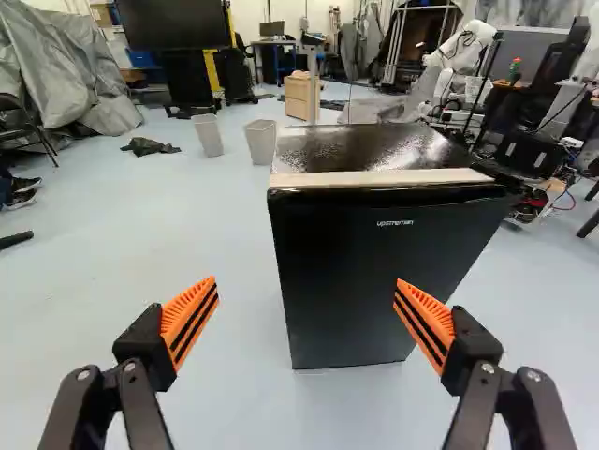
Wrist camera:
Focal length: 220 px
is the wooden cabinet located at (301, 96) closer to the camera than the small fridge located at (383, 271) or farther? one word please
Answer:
Farther
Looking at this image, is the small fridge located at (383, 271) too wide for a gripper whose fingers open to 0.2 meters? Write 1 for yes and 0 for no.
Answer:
1
